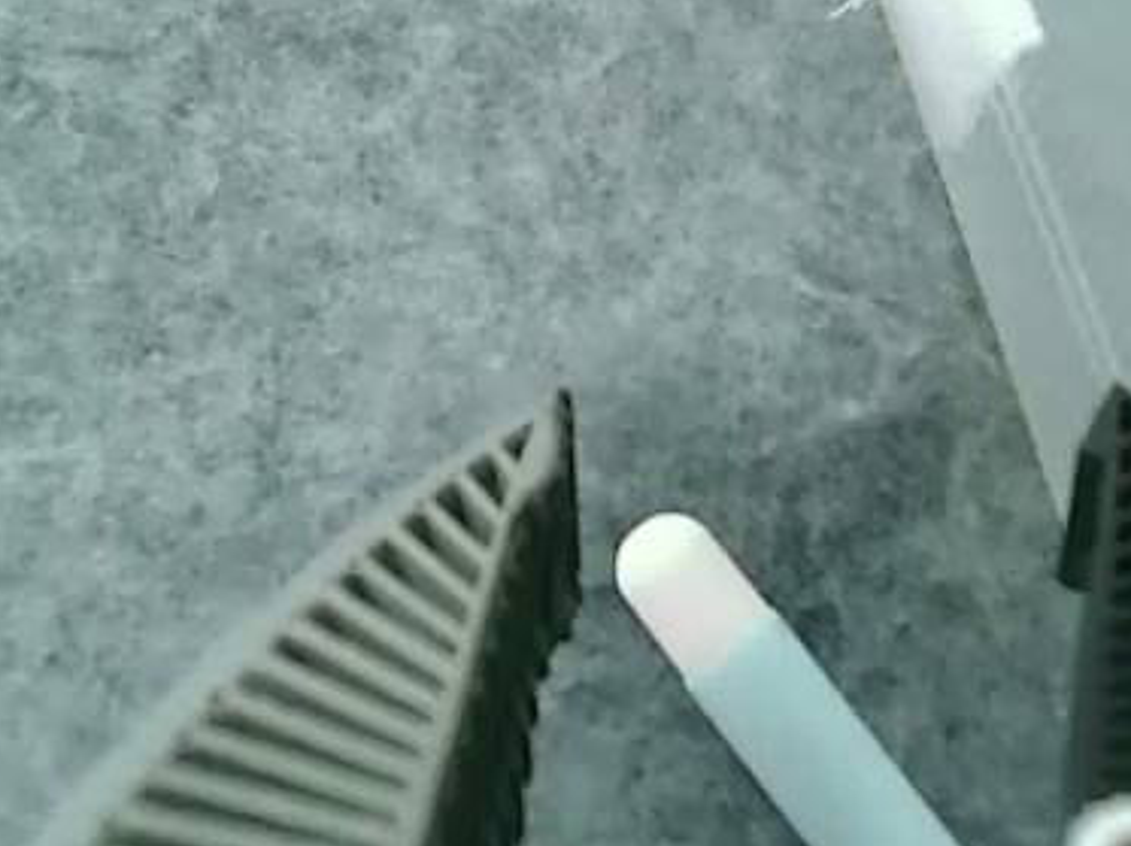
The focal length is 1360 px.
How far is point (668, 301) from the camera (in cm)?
15.5
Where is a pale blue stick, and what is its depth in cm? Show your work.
Position in the image: (792, 753)
Edges: (779, 808), (872, 735)
Size in the image = sqrt((872 - 779)**2 + (808 - 735)**2) = 118 px
True size ~ 1.2 cm
Distance = focal length * true size / size in the image = 1360 * 1.2 / 118 = 13.8 cm
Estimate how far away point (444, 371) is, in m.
0.153
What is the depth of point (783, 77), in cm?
16.1
